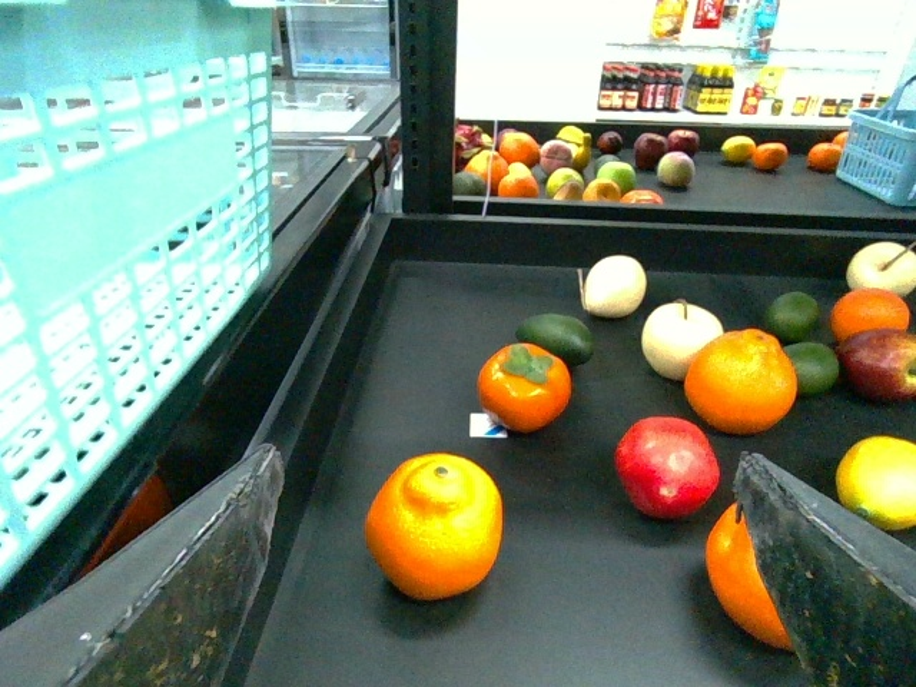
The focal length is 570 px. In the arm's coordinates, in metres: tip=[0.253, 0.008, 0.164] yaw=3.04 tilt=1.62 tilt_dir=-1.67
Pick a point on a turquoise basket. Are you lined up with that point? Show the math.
Turquoise basket: at (130, 258)
Spot straight below the gripper: below the image
Offset right in the image ≈ -0.160 m
Offset up in the image ≈ 0.174 m
Image right, in the arm's axes = (cos(yaw), sin(yaw)) = (cos(3.04), sin(3.04)) = (-0.995, 0.101)
Image up, in the arm's axes = (-sin(yaw), cos(yaw)) = (-0.101, -0.995)
Move = offset right · image right + offset up · image up = -0.160 · (-0.995, 0.101) + 0.174 · (-0.101, -0.995) = (0.142, -0.189) m
New position = tip + move = (0.253, 0.008) + (0.142, -0.189) = (0.395, -0.181) m
Distance to move = √(0.142² + (-0.189)²) = 0.236 m
Lined up (within 0.02 m)? 0.236 ≥ 0.02, so no
